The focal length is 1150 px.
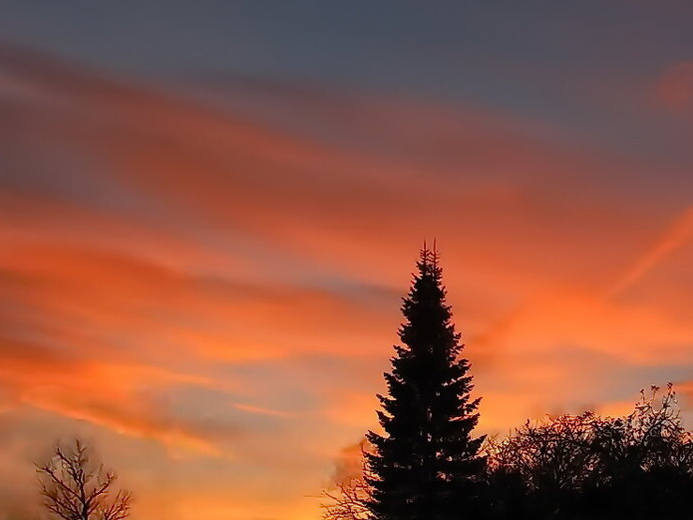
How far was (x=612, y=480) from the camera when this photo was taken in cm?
4616

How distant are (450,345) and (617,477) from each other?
19.9 metres

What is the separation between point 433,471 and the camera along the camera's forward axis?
60.6 metres

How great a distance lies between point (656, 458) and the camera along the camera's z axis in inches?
1763

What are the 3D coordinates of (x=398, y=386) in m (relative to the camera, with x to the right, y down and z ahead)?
(2.87, 7.03, 63.52)

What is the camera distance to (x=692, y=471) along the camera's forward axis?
44.6m

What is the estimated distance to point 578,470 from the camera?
48498 millimetres

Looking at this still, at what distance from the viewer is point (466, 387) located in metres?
63.4

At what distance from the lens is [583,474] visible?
48262mm

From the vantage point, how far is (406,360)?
64038 mm

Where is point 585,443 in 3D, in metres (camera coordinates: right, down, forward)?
(10.19, 7.84, 48.25)

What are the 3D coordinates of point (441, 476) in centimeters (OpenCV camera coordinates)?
(504, 1154, 6084)

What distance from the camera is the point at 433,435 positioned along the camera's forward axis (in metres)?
61.7

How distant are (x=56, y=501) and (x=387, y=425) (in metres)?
17.7
